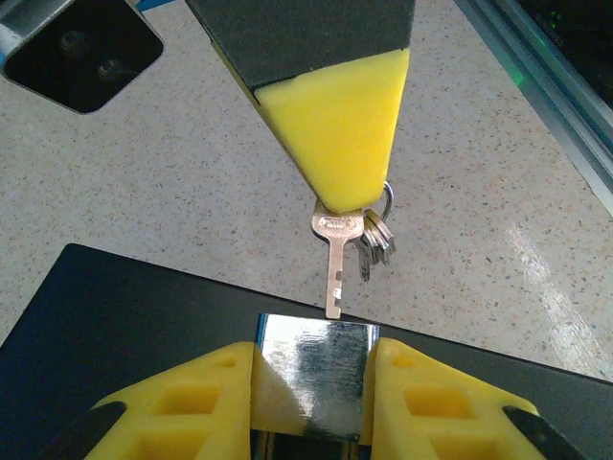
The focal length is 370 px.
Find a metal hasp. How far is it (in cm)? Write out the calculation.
Pixel: (309, 388)
Opposite edges: (307, 436), (319, 320)
Span in pixels = sqrt((319 - 307)^2 + (436 - 320)^2) = 117 px
Physical span ≈ 2.5 cm
Distance = focal length * physical span / span in pixels = 370 * 2.5 / 117 = 7.9 cm
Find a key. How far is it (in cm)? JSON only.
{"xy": [337, 229], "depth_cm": 10.1}
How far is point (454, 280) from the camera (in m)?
0.280
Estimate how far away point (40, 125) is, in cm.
45.3
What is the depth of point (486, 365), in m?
0.094
